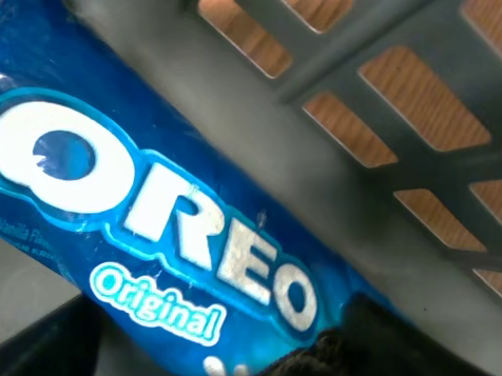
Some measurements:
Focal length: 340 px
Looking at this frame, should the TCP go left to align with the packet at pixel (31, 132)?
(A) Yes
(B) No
A

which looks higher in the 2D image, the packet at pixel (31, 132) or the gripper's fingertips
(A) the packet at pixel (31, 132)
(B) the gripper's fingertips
A

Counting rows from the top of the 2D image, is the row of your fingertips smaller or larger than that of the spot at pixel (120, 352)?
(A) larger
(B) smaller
B

